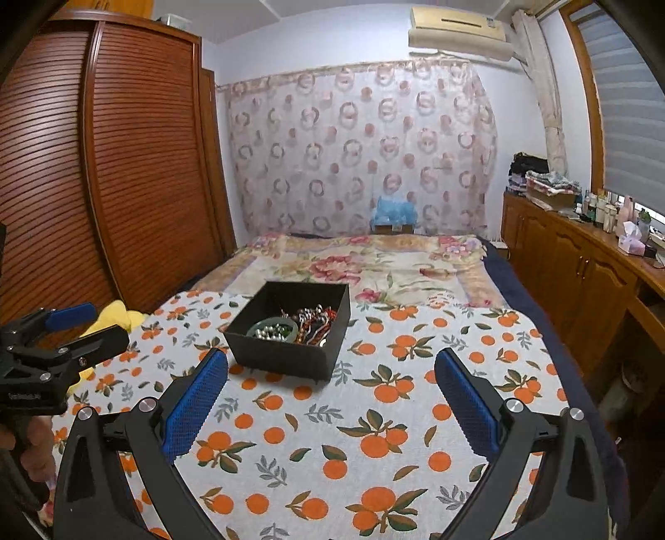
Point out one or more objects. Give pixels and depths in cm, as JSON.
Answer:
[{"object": "black box", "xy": [291, 332], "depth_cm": 31.8}, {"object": "flowered bedspread", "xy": [353, 266], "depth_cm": 120.7}]

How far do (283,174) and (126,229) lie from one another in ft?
5.121

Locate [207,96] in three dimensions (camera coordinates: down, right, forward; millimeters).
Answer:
(-1612, -1083, 1616)

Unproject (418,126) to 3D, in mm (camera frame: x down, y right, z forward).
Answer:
(-1222, 692, 1688)

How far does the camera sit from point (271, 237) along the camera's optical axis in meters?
1.549

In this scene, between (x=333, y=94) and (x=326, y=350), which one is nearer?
(x=326, y=350)

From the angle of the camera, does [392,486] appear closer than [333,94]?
Yes

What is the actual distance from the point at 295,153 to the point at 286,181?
26.0 cm

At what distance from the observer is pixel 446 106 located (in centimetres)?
153.9

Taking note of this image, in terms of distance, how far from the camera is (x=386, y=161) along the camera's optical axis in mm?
1895

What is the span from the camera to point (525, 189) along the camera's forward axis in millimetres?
1429

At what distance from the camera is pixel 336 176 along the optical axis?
202.0 centimetres

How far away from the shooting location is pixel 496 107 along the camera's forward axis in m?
1.418

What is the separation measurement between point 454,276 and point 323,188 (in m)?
1.434

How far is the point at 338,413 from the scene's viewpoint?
23.7cm

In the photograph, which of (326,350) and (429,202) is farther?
(429,202)

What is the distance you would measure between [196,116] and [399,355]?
146.7cm

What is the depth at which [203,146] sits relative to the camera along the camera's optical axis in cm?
114.2
